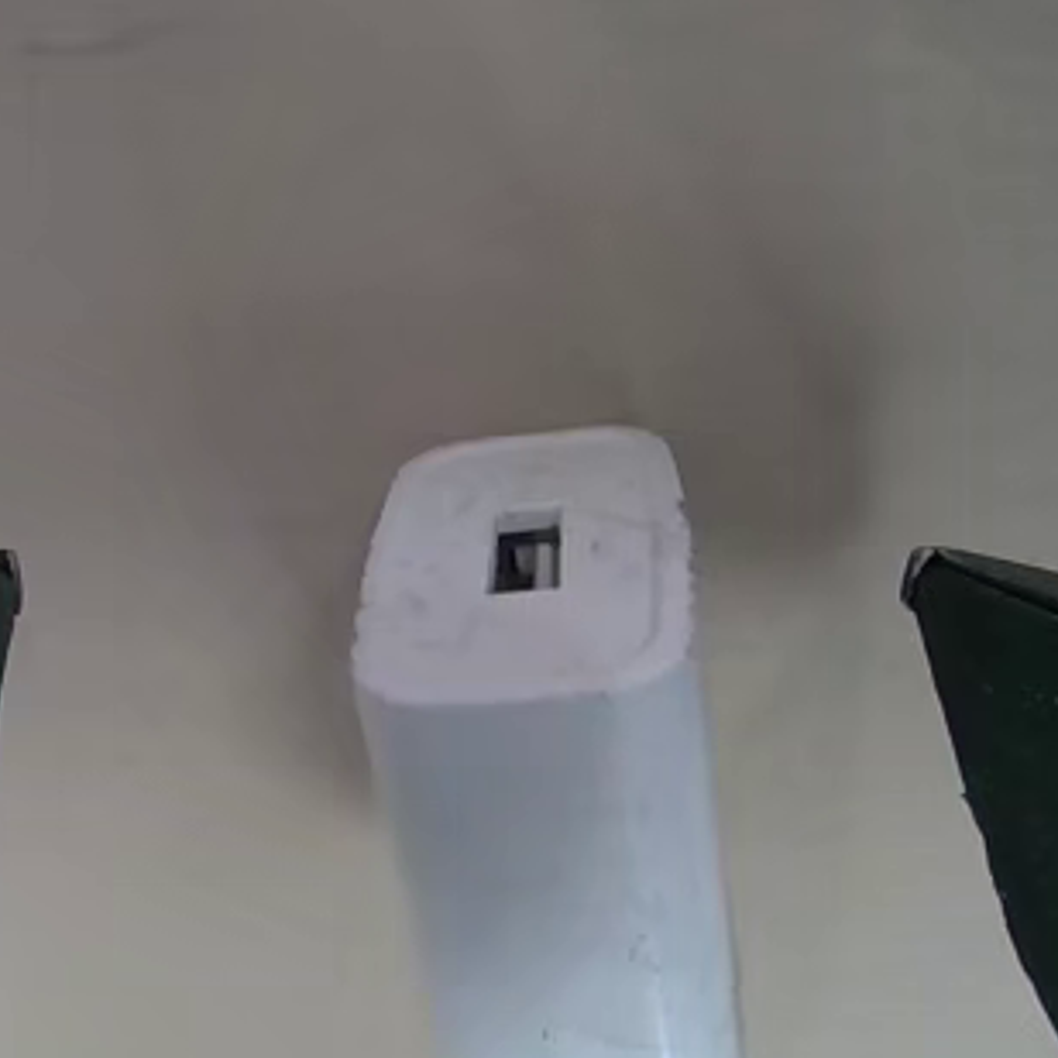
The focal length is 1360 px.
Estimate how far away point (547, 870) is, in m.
0.098
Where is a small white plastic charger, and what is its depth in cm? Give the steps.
Position in the image: (547, 805)
Endpoints: (392, 834), (714, 801)
Size in pixels = √((714 − 392)² + (834 − 801)²) = 324 px
True size ≈ 2.3 cm
Distance = focal length × true size ÷ size in pixels = 1360 × 2.3 ÷ 324 = 9.7 cm
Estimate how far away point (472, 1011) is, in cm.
10.7
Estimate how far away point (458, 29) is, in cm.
9.9
